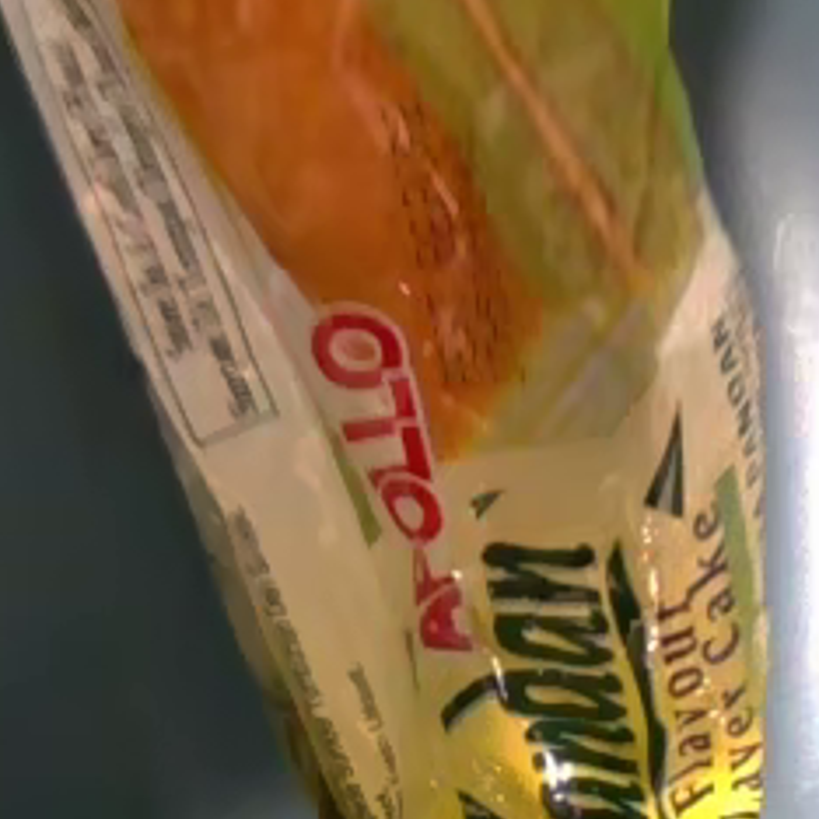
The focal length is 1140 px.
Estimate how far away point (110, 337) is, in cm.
8.9
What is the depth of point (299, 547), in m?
0.084
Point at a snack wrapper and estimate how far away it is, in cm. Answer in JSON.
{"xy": [285, 236], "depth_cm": 7.9}
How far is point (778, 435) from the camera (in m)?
0.112
